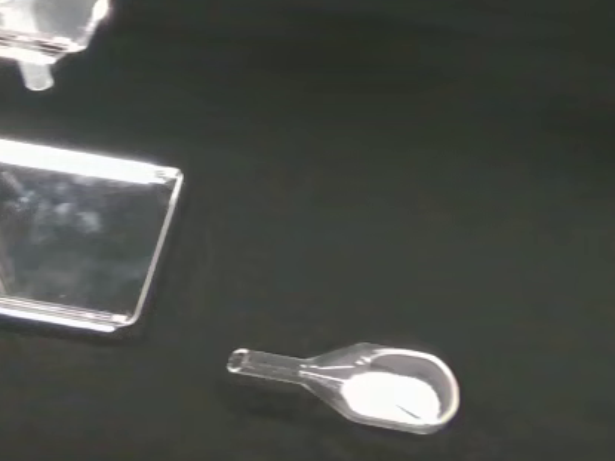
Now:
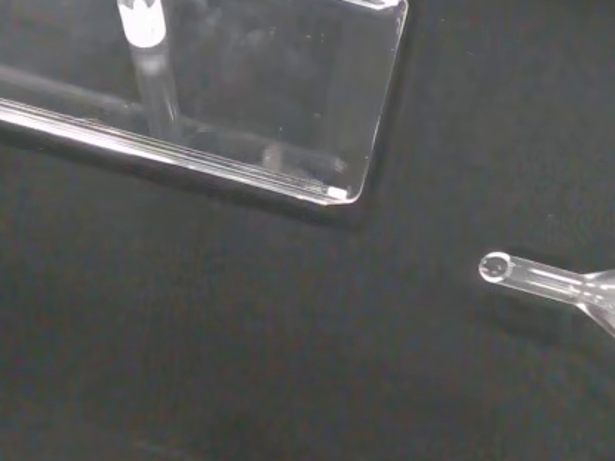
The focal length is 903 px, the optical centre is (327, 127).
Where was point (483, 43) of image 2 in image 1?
[241, 199]
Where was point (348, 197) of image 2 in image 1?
[127, 320]
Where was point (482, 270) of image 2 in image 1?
[228, 365]
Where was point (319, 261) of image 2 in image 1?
[102, 372]
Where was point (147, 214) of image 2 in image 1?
out of view
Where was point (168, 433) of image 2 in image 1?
out of view
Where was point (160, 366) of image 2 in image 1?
out of view
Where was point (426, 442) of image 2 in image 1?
out of view
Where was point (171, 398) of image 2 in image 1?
out of view
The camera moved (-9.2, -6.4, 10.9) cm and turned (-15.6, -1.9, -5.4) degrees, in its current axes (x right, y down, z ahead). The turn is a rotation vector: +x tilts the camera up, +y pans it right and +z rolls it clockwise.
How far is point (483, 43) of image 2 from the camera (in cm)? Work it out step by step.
In image 1: (241, 199)
Lens distortion: small
With the camera's turn undone = (241, 199) rotated by (15.6, 1.9, 5.4) degrees = (275, -56)
Parallax in x = 275 - 483 = -208 px
Pixels from centre = 275 - 327 = -52 px
Depth = (focal length * move right - pixels from centre * move ahead) / parallax = (903 * (-9.2) - (-52) * 10.9) / (-208) = (-8307.6 - (-566.8)) / (-208) = -7740.8 / (-208) = 37.2 cm
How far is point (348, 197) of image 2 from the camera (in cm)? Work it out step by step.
In image 1: (127, 320)
Lens distortion: small
With the camera's turn undone = (127, 320) rotated by (15.6, 1.9, 5.4) degrees = (156, 53)
Parallax in x = 156 - 348 = -192 px
Pixels from centre = 156 - 327 = -171 px
Depth = (focal length * move right - pixels from centre * move ahead) / parallax = (903 * (-9.2) - (-171) * 10.9) / (-192) = (-8307.6 - (-1863.9)) / (-192) = -6443.7 / (-192) = 33.6 cm
